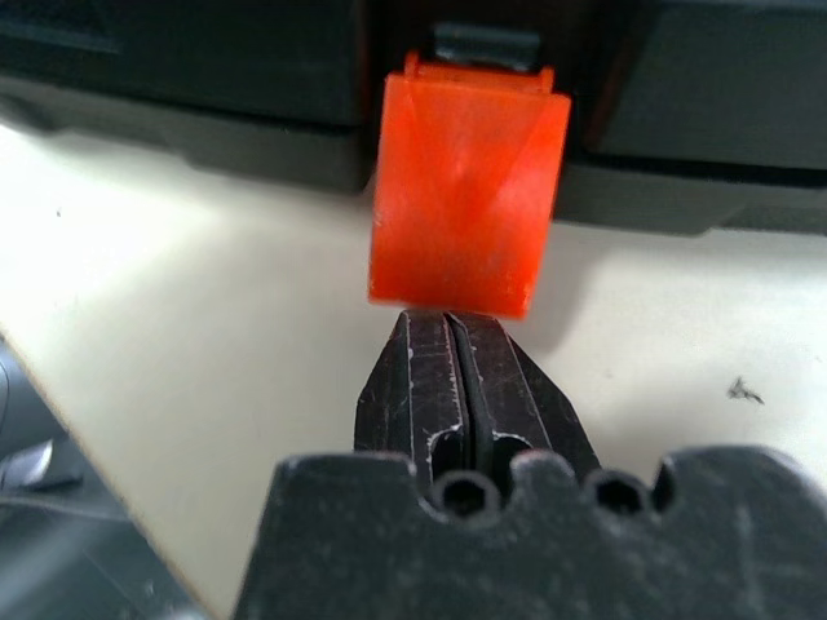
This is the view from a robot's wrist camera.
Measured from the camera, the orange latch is 3.1in away.
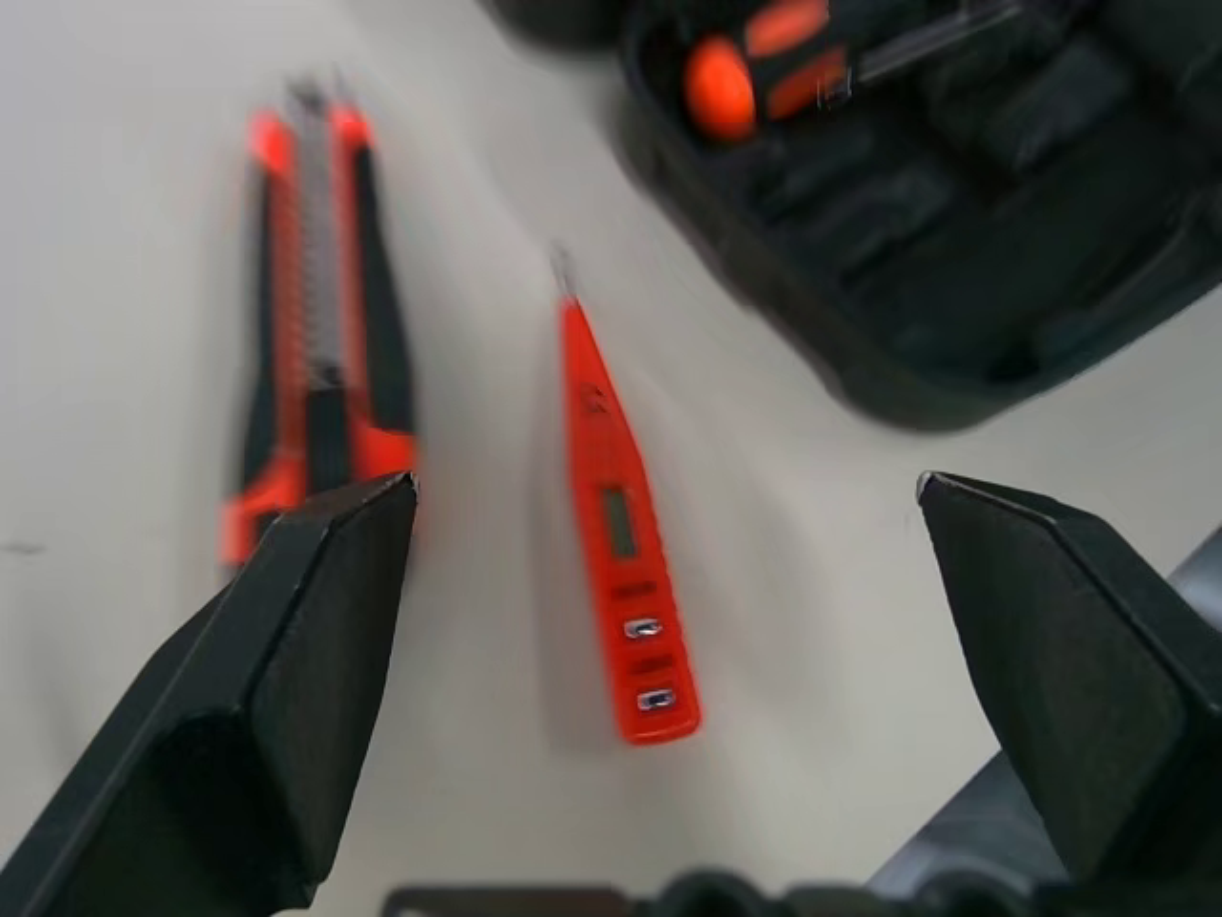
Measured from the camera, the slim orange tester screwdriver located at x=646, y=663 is 6.0in away.
